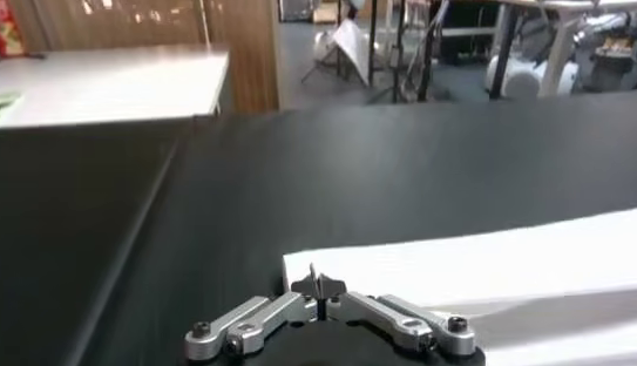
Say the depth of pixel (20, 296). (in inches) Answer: 11.7
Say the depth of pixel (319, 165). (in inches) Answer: 18.4
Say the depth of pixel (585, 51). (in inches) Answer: 116.7
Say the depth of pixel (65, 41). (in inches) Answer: 45.9
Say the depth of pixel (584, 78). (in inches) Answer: 118.0
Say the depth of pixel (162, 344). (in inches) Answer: 10.2
